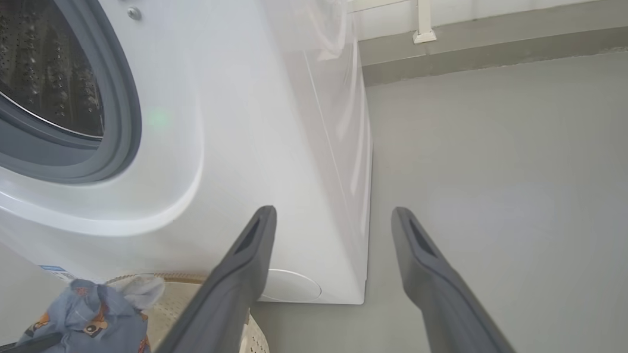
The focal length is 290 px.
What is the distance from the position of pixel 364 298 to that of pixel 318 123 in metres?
0.303

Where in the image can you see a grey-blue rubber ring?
[118,90]

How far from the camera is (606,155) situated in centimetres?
54.9

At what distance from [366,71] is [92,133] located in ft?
2.715

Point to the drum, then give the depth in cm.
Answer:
(22,61), 52.5 cm

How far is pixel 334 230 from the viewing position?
12.88 inches

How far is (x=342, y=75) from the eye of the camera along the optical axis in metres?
0.417

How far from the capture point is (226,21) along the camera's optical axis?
0.195 metres

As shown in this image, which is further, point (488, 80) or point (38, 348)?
point (488, 80)

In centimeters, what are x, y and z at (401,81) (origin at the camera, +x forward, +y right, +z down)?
(102.1, 30.6, -33.2)

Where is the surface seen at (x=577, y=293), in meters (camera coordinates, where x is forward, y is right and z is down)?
(0.389, 0.386, 0.170)

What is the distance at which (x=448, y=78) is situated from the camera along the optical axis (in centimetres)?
94.4

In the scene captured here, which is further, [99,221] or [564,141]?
[564,141]

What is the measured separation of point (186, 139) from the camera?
0.290 m

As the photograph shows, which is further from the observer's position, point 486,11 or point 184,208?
point 486,11

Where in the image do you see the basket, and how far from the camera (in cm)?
(254, 352), 36.7 cm

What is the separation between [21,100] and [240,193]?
0.485 metres

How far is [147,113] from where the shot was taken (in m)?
0.283

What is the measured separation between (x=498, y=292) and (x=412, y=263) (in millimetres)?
452

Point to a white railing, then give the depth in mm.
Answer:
(421,8), 987 mm

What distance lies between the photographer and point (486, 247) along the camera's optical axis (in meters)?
0.482
